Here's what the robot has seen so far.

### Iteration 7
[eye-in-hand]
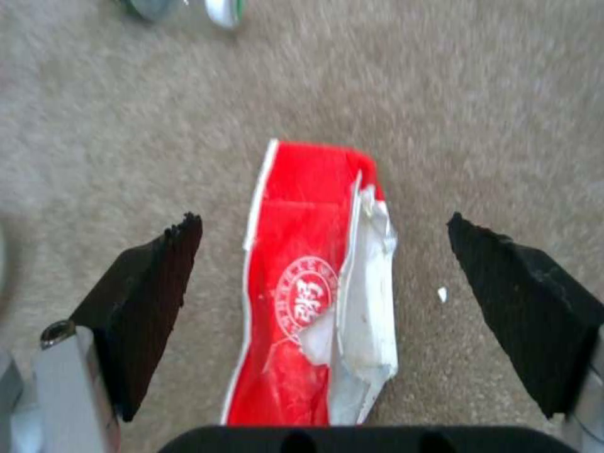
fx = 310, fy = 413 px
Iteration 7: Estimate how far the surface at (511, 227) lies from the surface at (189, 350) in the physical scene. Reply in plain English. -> The Euclidean distance from the surface at (189, 350) to the surface at (511, 227) measures 9.5 inches.
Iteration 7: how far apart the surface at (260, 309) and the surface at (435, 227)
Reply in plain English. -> The actual distance between the surface at (260, 309) and the surface at (435, 227) is close to 5.4 inches.

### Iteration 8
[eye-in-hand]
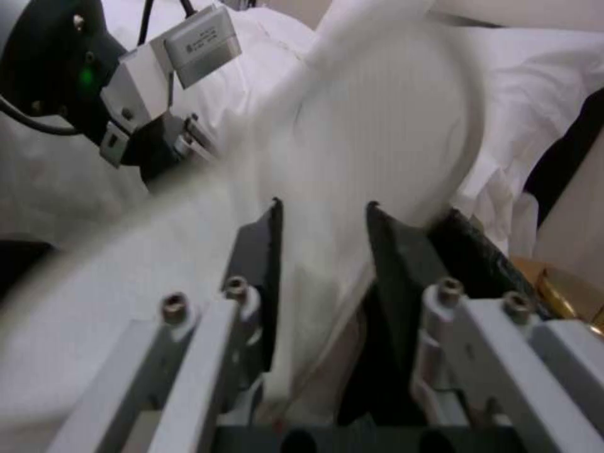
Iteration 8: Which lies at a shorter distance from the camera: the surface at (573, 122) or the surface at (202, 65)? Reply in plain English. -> Between the surface at (573, 122) and the surface at (202, 65), the one more in the foreground is the surface at (202, 65).
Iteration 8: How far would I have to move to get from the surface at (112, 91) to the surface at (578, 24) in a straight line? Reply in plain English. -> The distance of the surface at (112, 91) from the surface at (578, 24) is about 44.7 inches.

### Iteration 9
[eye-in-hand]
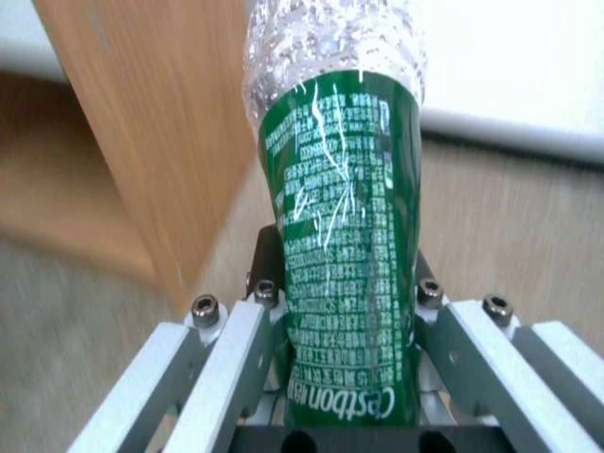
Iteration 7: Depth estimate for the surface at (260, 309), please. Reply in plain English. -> The camera sees the surface at (260, 309) at a depth of 8.2 inches.
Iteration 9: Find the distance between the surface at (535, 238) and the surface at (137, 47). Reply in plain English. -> The segment joining the surface at (535, 238) and the surface at (137, 47) has a length of 23.3 inches.
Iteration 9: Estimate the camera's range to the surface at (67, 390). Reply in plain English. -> The distance from the camera to the surface at (67, 390) comes out to 14.8 inches.
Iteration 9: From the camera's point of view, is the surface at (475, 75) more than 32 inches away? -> No
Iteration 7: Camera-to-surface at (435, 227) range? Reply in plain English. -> In camera coordinates, the surface at (435, 227) has a depth of 9.0 inches.
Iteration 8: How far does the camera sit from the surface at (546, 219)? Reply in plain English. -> Along the camera's viewing axis, the surface at (546, 219) is 34.1 inches out.
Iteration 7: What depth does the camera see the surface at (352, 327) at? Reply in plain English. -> As far as I can tell, the surface at (352, 327) is 7.2 inches from the camera.
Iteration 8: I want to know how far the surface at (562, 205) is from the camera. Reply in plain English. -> From the lens, the surface at (562, 205) is about 33.1 inches away.
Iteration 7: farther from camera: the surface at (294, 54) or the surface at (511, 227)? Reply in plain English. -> Of the two, the surface at (294, 54) and the surface at (511, 227), the farther is the surface at (294, 54).
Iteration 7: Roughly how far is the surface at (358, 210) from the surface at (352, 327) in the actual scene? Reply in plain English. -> The surface at (352, 327) lies at a distance from the surface at (358, 210) of about 2.4 inches.
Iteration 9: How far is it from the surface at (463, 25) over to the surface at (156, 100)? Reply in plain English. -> The Euclidean distance from the surface at (463, 25) to the surface at (156, 100) measures 17.8 inches.
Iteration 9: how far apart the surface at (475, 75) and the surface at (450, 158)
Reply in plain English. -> Measured in 3D, the distance from the surface at (475, 75) to the surface at (450, 158) is 5.2 inches.
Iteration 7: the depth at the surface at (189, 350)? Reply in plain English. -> The distance from the camera to the surface at (189, 350) is 8.6 inches.
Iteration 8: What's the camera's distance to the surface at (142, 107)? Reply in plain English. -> Relative to the camera, the surface at (142, 107) sits at a depth of 7.0 inches.
